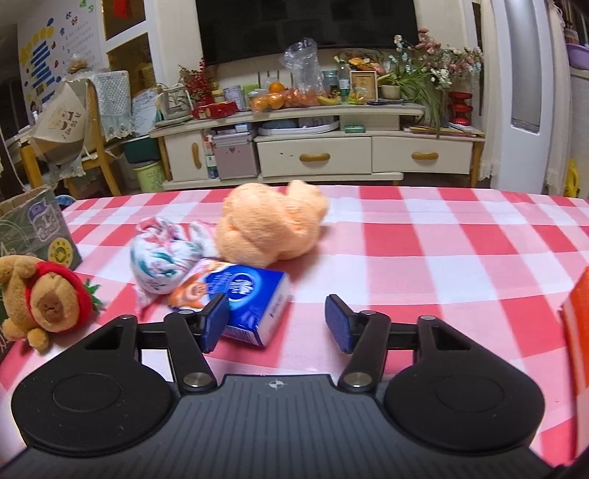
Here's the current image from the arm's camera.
- Which of these two is further from the camera: point (402, 35), point (386, 274)?
- Point (402, 35)
- Tell me the depth offset from point (307, 357) to point (474, 200).
- Approx. 5.4 inches
- Give the depth of point (305, 266) relative to the camera.
- Approx. 9.1 inches
- camera to point (284, 222) distance pls
- Approx. 7.7 inches
- What distance is point (503, 286) from the camera at?
- Approx. 7.2 inches
